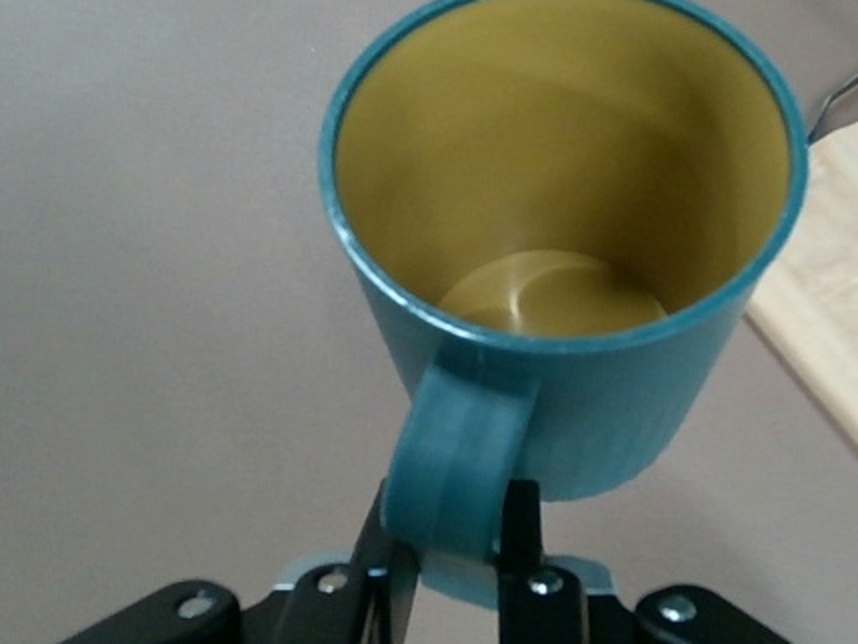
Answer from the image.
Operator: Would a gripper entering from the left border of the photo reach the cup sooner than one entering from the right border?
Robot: No
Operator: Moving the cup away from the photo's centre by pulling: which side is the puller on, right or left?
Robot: Right
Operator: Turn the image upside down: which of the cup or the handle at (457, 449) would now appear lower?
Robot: The cup
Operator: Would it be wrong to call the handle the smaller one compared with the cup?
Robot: No
